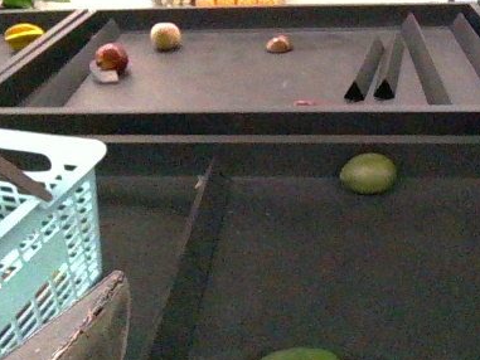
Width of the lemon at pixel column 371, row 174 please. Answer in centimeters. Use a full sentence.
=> The real width of the lemon at pixel column 371, row 174 is roughly 9.0 cm.
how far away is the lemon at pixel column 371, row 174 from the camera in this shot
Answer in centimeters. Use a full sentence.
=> The z-distance from the camera to the lemon at pixel column 371, row 174 is 81.0 cm.
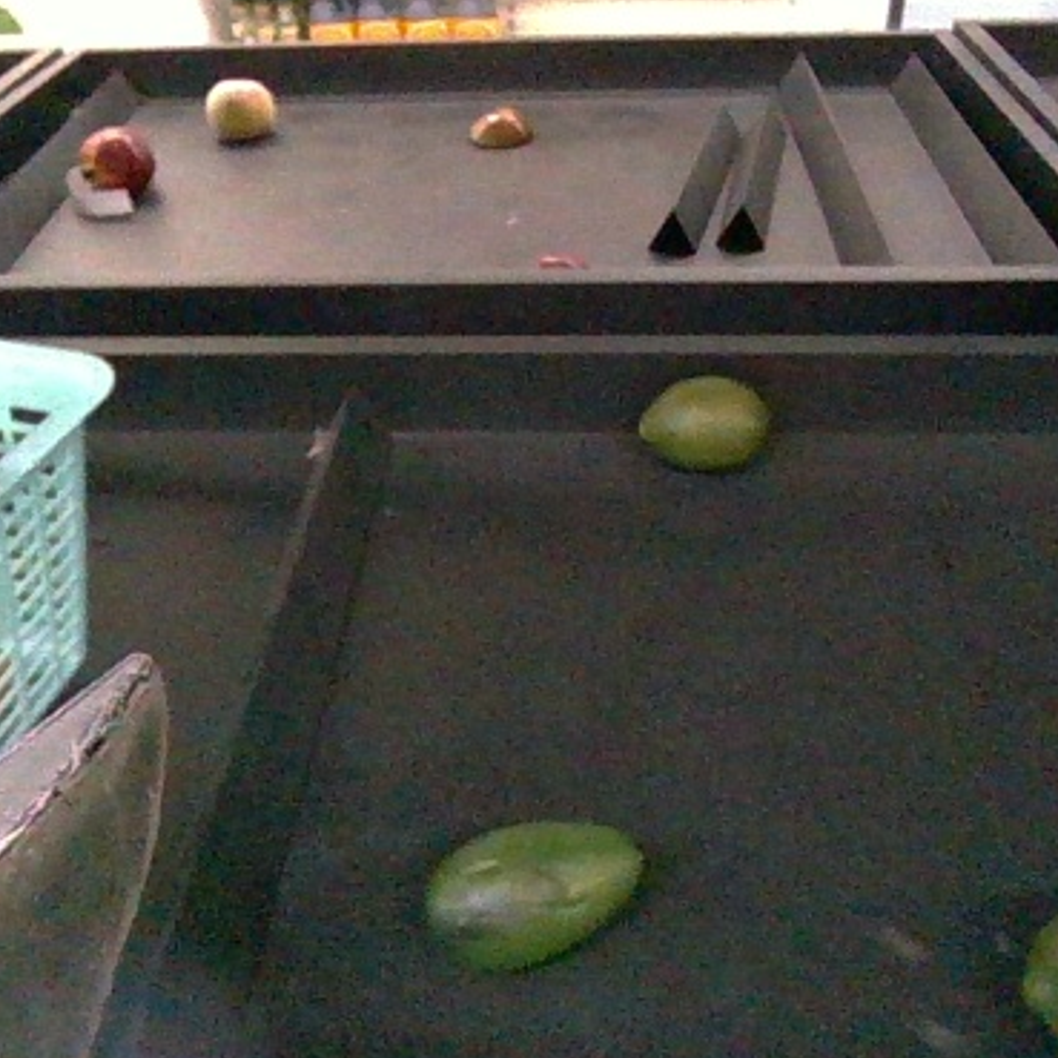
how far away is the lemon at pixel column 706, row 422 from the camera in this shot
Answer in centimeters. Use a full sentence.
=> The z-distance from the camera to the lemon at pixel column 706, row 422 is 81.3 cm.
